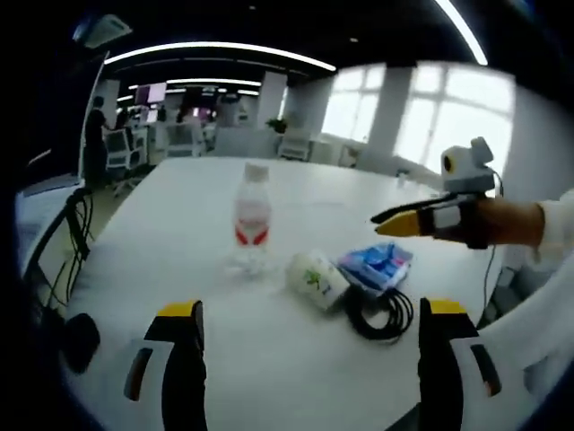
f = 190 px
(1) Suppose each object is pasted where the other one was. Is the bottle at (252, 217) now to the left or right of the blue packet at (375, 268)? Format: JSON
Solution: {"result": "right"}
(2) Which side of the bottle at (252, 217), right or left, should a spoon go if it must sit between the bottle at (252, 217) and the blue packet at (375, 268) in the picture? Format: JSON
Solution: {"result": "right"}
